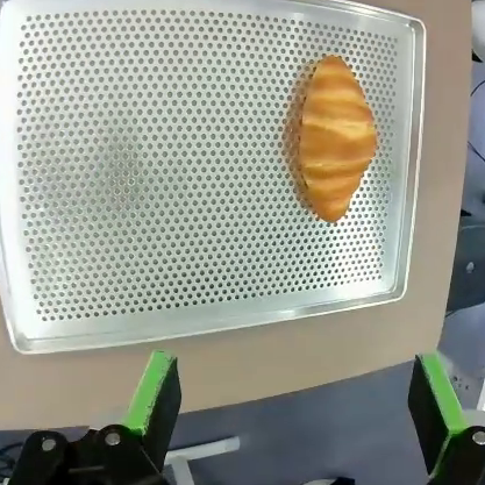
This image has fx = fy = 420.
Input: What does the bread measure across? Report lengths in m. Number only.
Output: 0.065
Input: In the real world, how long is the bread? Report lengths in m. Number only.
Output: 0.141
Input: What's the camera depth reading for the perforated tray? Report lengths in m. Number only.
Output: 0.338
